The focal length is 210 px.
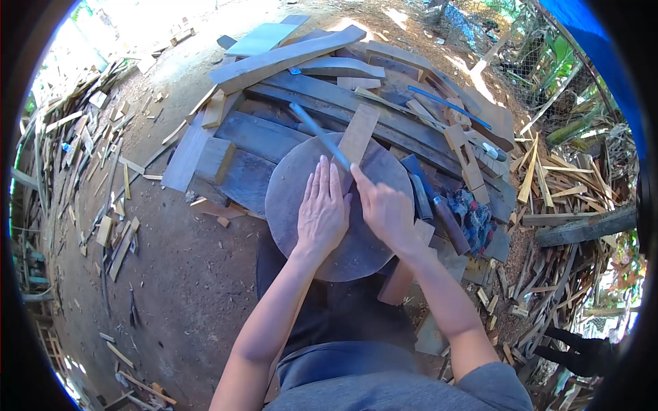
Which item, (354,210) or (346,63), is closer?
(354,210)

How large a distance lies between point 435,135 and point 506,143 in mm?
336

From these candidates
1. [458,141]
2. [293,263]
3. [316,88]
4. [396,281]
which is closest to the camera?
[293,263]

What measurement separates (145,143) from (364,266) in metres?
1.869

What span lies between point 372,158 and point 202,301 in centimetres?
117.4

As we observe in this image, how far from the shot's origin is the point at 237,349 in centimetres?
23.0

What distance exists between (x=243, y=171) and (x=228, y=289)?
33.12 inches

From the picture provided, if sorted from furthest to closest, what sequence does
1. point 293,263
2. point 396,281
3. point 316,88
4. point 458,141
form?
point 316,88, point 458,141, point 396,281, point 293,263

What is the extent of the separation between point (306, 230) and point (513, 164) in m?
1.893

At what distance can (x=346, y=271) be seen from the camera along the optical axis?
1.224 feet

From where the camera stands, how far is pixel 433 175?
49.1 centimetres

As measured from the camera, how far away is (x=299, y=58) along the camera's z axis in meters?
0.495

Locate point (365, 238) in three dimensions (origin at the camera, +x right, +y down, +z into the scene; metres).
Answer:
(0.063, 0.060, 0.390)

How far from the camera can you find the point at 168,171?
0.409 meters

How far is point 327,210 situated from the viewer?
13.34 inches

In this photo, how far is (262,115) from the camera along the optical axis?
50.5 cm

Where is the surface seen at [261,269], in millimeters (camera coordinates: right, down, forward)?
(-194, 175, 544)

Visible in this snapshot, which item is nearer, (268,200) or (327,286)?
(268,200)

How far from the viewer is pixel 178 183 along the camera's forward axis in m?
0.402

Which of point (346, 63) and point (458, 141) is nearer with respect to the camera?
point (458, 141)

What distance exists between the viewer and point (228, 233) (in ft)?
3.467

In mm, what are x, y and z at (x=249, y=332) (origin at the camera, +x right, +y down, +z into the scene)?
(-117, 181, 246)

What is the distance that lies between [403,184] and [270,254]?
0.393 metres
